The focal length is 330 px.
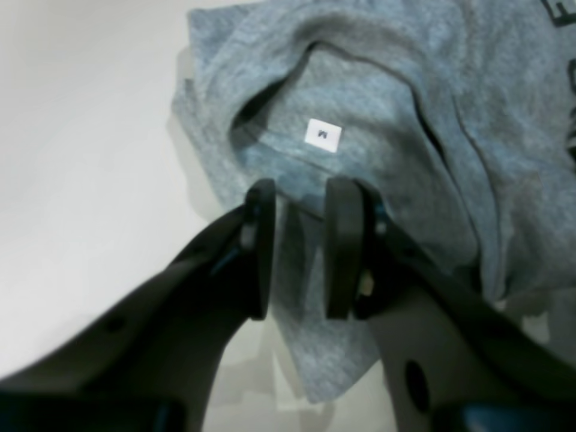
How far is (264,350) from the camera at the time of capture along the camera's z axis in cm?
18.0

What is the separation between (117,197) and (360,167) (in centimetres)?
12.0

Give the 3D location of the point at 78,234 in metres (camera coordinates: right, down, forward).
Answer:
(-0.100, 0.009, 0.164)

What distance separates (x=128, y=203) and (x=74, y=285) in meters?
0.046

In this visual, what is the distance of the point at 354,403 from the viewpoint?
0.189 meters

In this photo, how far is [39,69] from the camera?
0.164 metres

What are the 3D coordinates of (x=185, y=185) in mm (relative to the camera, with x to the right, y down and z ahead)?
(-52, -16, 174)

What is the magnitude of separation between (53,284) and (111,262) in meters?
0.027

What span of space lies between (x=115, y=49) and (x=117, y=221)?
8.7cm

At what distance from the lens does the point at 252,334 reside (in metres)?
0.180

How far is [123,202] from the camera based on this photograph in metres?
0.168

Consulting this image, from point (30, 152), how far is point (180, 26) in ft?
0.315

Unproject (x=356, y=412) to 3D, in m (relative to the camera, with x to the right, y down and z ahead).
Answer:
(0.041, 0.117, 0.190)

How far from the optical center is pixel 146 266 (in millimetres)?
168

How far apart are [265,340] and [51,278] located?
0.108 meters

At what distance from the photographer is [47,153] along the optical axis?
163mm

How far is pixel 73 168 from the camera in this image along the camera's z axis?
0.539 feet

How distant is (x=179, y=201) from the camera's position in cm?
17.3
